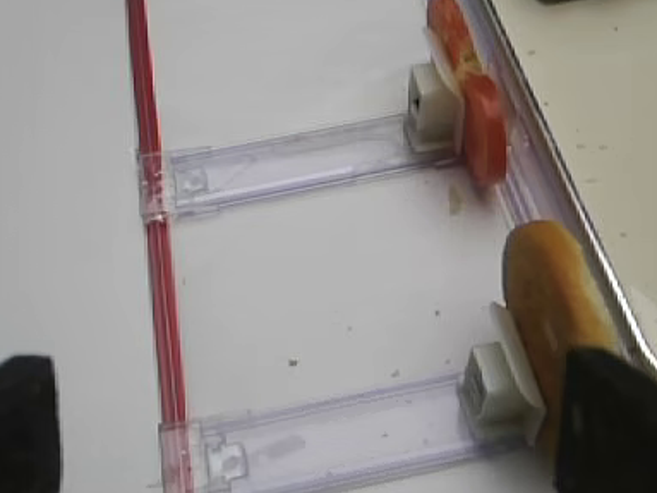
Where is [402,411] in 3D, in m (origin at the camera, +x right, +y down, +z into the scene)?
(0.029, 0.066, 0.341)

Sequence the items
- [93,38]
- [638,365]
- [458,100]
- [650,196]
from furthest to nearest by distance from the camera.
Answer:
[93,38]
[650,196]
[458,100]
[638,365]

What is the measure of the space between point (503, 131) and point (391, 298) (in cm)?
8.5

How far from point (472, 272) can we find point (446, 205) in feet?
0.120

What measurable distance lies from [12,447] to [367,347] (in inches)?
10.14

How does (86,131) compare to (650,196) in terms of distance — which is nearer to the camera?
(650,196)

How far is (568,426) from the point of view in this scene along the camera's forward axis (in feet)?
0.393

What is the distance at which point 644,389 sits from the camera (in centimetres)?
10.3

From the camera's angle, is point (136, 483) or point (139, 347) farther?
point (139, 347)

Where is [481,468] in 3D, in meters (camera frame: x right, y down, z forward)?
(0.058, 0.085, 0.328)

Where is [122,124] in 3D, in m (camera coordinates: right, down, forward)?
(-0.106, -0.063, 0.427)

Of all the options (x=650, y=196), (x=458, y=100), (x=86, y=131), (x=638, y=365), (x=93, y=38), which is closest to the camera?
(x=638, y=365)

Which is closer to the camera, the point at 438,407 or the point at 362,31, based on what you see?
the point at 438,407

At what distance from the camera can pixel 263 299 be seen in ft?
1.214

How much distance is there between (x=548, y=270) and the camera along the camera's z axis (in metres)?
0.277

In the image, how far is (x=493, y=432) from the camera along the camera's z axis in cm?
32.7

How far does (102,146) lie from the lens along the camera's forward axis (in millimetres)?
421

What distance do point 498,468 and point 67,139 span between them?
26.0 centimetres

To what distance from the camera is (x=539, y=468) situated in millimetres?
327

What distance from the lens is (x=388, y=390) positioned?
346 mm

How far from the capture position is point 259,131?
1.379 feet

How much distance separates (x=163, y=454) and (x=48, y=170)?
0.161 m

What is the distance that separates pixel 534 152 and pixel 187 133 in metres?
0.170
